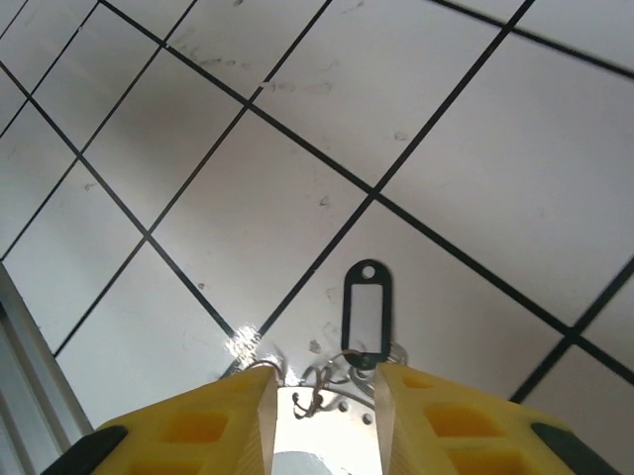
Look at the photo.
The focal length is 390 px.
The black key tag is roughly twenty-two millimetres across.
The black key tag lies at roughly one hundred seventy-five millimetres from the camera.
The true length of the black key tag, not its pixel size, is forty-eight millimetres.
